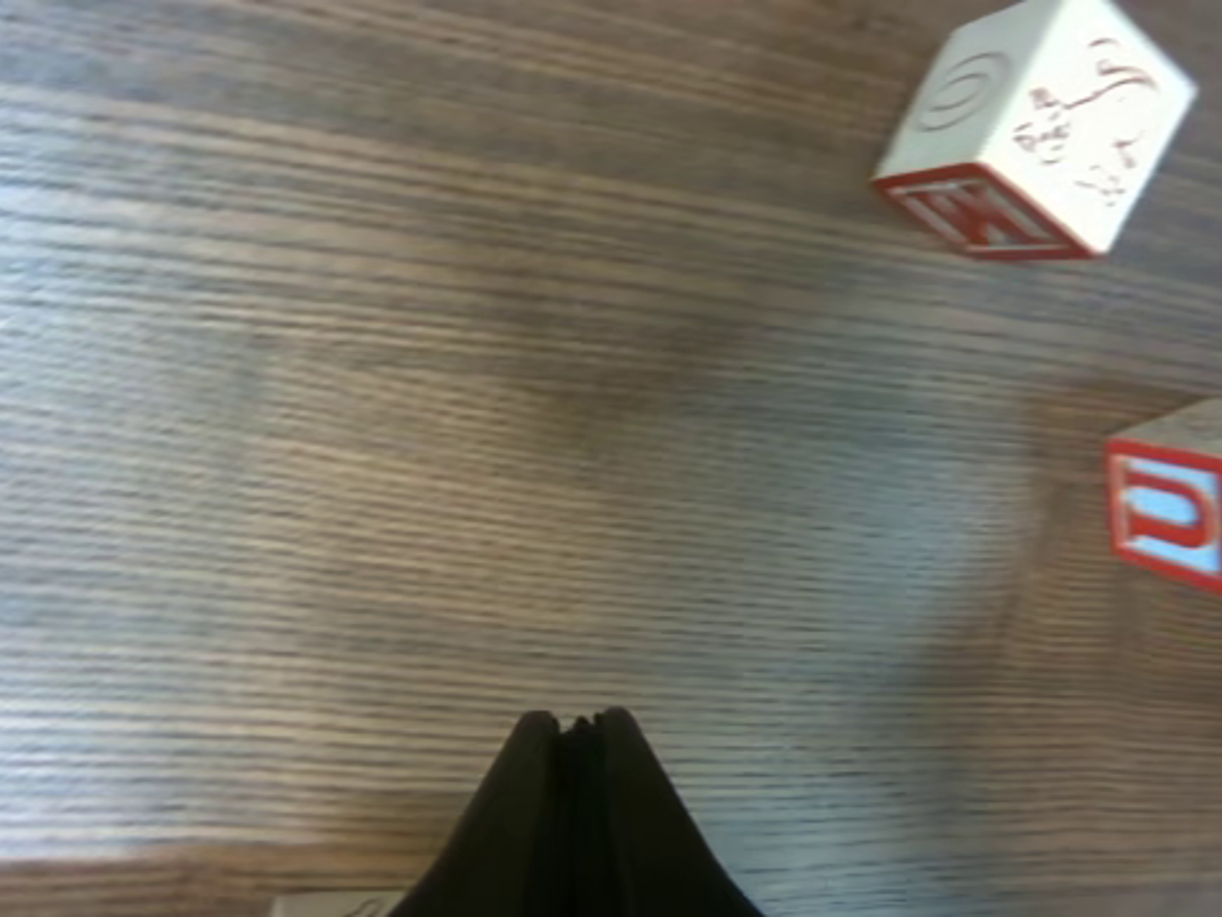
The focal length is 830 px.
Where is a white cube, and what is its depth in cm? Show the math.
Pixel: (1052, 100)
Edges: (934, 68), (1145, 187)
Size in the image = √((1145 − 934)² + (187 − 68)²) = 242 px
True size ≈ 3.9 cm
Depth = focal length × true size / size in the image = 830 × 3.9 / 242 = 13.4 cm
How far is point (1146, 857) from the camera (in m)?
0.216
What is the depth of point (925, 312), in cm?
16.1
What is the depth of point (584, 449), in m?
0.148
